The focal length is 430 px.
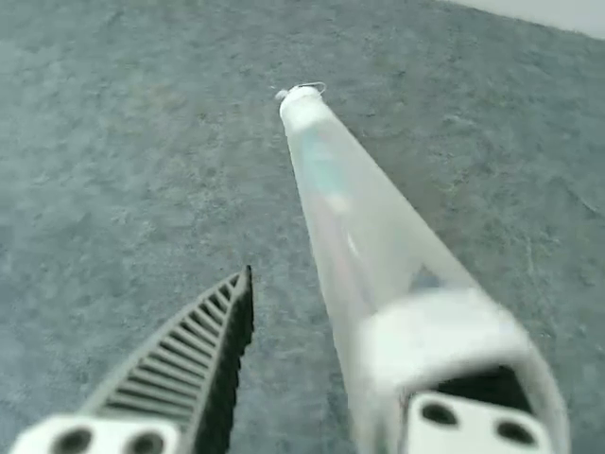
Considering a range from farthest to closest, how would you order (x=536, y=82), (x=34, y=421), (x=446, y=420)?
(x=536, y=82) → (x=34, y=421) → (x=446, y=420)

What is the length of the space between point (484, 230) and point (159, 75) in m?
0.264

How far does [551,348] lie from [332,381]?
13.3cm

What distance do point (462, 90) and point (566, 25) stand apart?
11.4cm

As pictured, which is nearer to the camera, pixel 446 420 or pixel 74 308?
pixel 446 420

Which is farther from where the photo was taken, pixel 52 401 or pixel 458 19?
pixel 458 19

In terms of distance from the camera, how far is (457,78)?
1.075 feet

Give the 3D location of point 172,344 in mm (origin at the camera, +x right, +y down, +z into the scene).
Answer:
(-29, 26, 96)

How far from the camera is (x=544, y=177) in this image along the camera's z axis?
0.297 metres

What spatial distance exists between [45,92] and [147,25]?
0.313ft

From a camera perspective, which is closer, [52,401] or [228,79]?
[52,401]

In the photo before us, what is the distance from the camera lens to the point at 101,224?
0.938ft

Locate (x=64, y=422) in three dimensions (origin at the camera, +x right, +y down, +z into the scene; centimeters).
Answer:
(-4.0, 3.2, 7.2)

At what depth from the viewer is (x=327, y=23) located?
34.8 cm

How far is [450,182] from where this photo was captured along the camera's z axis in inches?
11.67

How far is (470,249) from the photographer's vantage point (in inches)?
10.97

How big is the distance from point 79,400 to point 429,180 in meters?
0.259

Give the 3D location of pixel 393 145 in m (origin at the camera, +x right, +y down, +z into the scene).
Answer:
(0.066, -0.061, 0.308)

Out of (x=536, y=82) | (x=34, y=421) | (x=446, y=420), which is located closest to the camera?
(x=446, y=420)

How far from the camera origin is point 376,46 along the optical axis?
339mm

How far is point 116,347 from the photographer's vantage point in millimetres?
258

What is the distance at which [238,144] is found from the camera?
309 millimetres

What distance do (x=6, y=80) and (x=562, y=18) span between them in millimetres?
444
